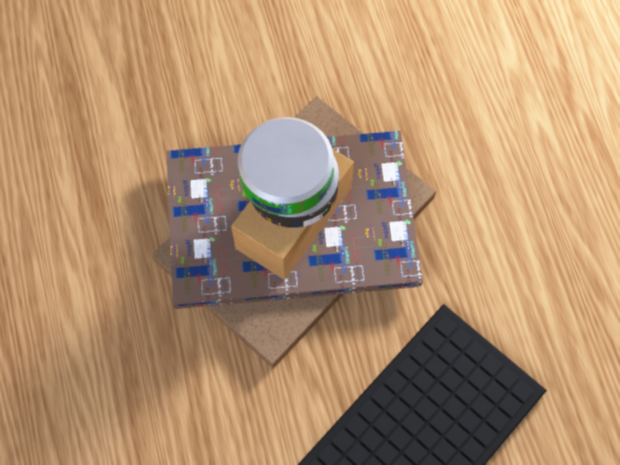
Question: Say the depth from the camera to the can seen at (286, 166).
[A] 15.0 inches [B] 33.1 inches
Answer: B

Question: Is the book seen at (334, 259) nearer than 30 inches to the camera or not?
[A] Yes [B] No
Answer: B

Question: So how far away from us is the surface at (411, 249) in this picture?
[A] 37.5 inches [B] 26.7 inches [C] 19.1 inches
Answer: A

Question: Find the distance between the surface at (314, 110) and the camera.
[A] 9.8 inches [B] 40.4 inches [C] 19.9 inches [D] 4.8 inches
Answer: B

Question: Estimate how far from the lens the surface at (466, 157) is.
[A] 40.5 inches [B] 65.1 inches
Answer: A

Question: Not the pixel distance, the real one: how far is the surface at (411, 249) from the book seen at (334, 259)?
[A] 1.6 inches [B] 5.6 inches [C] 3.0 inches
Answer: C

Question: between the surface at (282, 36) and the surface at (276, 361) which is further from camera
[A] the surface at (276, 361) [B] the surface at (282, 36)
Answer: B

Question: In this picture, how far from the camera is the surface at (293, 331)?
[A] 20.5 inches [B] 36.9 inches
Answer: B

